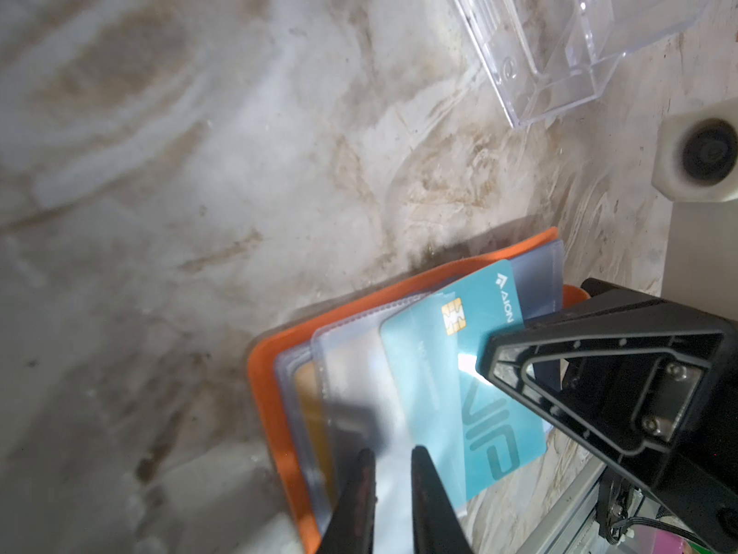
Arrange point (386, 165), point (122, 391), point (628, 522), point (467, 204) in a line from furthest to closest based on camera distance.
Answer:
point (628, 522) → point (467, 204) → point (386, 165) → point (122, 391)

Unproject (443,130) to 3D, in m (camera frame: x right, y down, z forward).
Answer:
(0.027, -0.048, 0.110)

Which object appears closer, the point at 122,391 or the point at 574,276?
the point at 122,391

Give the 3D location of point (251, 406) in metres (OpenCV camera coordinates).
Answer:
(-0.030, 0.032, 0.083)

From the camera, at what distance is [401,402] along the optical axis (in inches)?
3.95

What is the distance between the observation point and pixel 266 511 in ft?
0.290

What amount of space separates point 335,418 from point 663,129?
15.9 centimetres

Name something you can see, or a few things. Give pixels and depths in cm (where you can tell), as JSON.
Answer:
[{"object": "teal VIP card", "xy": [434, 383], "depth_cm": 10.6}, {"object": "transparent acrylic stand", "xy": [554, 47]}, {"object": "lifted clear sleeve", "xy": [353, 374]}]

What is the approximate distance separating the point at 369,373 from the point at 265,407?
3.0 cm

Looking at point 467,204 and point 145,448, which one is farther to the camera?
point 467,204

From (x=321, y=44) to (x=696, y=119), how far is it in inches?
5.20

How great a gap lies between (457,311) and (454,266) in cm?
1.7

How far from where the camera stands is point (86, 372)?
0.211 feet

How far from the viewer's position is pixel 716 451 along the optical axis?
0.098 meters

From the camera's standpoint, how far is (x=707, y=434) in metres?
0.100

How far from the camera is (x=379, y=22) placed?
9.2 cm

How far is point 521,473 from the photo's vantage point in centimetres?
17.8

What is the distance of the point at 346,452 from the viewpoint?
92mm
